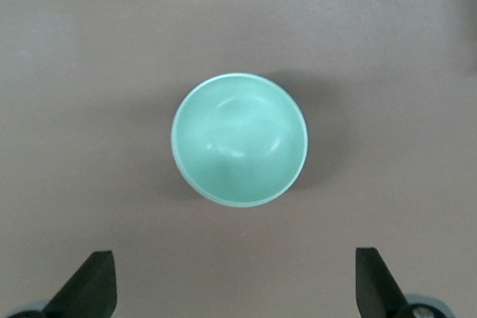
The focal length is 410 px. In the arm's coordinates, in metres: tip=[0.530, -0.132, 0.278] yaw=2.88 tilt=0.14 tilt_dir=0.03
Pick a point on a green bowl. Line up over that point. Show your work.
Green bowl: pixel (240, 127)
Spot straight below the gripper: (283, 124)
Gap right in the image ≈ -0.048 m
Gap up in the image ≈ -0.006 m
Image right, in the arm's axes = (cos(yaw), sin(yaw)) = (cos(2.88), sin(2.88)) = (-0.966, 0.259)
Image up, in the arm's axes = (-sin(yaw), cos(yaw)) = (-0.259, -0.966)
Move = gap right × image right + gap up × image up = -0.048 × (-0.966, 0.259) + (-0.006) × (-0.259, -0.966) = (0.048, -0.007) m
Goal = tip + move = (0.530, -0.132) + (0.048, -0.007) = (0.578, -0.139) m
Distance to move = √(0.048² + (-0.007)²) = 0.049 m
Lined up already (within 0.02 m)? 0.049 ≥ 0.02, so no
